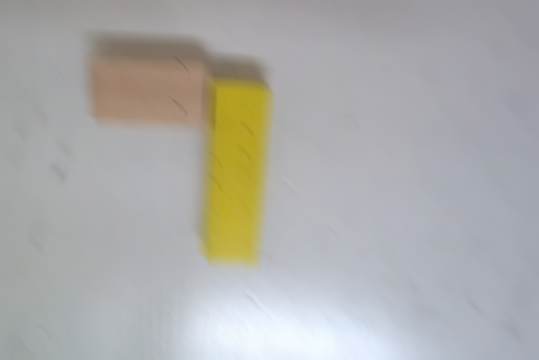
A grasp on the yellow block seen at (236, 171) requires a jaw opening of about 0.03m.
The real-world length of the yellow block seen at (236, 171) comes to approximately 0.09m.
